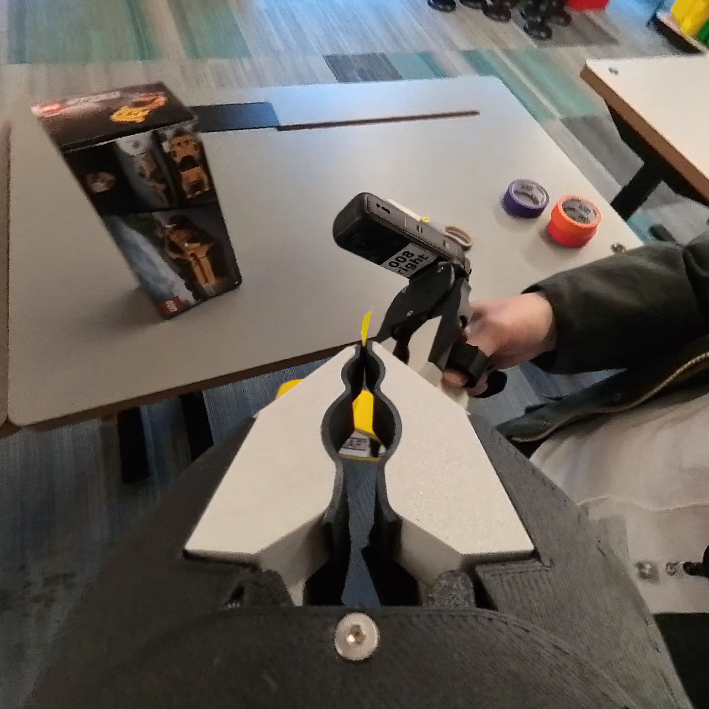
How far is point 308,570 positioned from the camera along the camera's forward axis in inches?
2.83

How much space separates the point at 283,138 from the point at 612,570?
98.9cm

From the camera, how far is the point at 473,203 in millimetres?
841

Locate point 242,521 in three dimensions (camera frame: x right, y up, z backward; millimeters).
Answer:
(-21, -32, -69)

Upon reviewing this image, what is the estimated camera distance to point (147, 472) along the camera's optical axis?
116.0cm

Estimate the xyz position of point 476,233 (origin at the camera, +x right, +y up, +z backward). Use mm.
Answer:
(259, 253, -793)

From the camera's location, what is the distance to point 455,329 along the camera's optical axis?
9.58 inches

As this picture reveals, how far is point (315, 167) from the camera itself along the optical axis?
83.7 centimetres

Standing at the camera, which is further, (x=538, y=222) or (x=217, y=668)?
(x=538, y=222)

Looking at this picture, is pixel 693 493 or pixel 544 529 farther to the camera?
pixel 693 493

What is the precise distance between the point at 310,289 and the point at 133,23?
9.878ft

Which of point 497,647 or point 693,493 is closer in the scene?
point 497,647

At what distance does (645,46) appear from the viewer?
3.378 metres

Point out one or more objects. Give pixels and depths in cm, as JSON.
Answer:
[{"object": "purple tape roll", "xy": [526, 198], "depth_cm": 85.7}, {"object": "dark toy box", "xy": [142, 198], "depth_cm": 45.5}]

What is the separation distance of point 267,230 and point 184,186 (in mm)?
255

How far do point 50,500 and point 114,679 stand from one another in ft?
4.762

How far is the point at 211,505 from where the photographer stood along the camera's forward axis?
72 millimetres

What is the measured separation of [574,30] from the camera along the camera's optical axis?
3.354m
